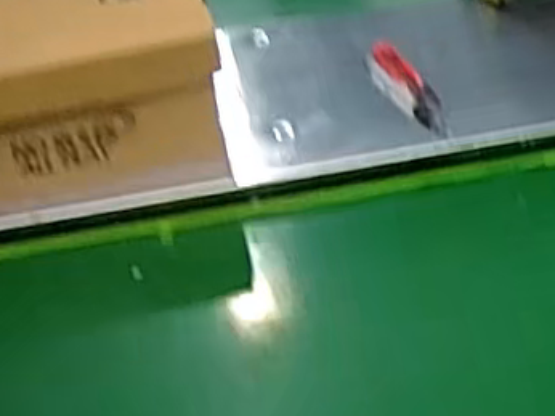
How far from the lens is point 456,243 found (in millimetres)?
737

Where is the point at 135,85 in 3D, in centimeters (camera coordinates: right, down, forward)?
(-11.1, -9.5, 79.0)

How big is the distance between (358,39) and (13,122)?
0.352 meters

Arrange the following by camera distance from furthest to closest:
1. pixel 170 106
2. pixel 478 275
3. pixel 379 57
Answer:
pixel 379 57
pixel 170 106
pixel 478 275

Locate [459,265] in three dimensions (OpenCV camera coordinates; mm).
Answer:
(131, 42, 719)

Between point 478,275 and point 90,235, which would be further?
point 90,235

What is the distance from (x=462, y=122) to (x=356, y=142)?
0.419 ft

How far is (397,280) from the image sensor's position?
0.712 metres

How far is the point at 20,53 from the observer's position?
0.774 m

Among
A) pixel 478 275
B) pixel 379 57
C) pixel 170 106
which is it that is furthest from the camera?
pixel 379 57

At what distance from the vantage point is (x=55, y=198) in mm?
831

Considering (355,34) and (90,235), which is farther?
(355,34)

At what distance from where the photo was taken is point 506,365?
648mm

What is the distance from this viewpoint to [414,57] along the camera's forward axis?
933 mm

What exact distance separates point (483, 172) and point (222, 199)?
0.218m

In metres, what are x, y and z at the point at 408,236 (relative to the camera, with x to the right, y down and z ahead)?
(0.097, 0.021, 0.743)

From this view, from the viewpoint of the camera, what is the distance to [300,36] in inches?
39.36

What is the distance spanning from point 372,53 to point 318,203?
192 mm

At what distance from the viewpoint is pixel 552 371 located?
644 millimetres

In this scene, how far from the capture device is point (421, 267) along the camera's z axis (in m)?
0.719

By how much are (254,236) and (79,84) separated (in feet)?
0.583

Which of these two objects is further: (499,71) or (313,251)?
(499,71)

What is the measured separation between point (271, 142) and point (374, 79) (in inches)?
4.47
